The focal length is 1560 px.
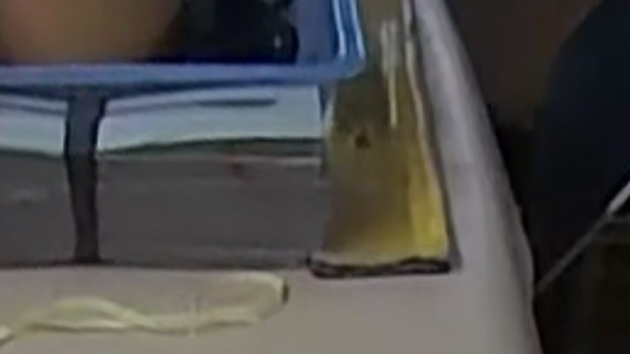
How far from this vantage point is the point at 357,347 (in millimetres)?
503

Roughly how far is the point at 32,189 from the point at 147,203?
0.04 meters

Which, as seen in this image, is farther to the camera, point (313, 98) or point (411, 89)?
point (411, 89)

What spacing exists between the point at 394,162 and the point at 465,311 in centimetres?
9.5

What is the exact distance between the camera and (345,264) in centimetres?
52.6

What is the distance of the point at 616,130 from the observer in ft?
3.52

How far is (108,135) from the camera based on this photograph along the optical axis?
503mm

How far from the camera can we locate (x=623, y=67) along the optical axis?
38.97 inches

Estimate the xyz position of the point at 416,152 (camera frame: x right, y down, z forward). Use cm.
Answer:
(3.8, -0.9, 59.2)

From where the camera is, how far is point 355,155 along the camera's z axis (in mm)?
603

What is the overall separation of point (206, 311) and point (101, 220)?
4.7cm

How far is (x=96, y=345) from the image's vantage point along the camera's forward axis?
49.1 cm

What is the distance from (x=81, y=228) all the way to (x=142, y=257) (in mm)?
24

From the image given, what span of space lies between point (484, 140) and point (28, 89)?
218 millimetres

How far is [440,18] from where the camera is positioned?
0.73m

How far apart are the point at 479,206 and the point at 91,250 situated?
0.493 feet

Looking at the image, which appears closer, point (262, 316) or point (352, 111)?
point (262, 316)

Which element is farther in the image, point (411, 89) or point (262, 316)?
point (411, 89)

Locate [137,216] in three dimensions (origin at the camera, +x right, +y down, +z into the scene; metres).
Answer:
(-0.059, 0.013, 0.518)

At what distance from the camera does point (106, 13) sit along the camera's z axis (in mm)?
589

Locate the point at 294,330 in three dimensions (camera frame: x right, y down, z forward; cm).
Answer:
(-0.7, 4.9, 50.5)
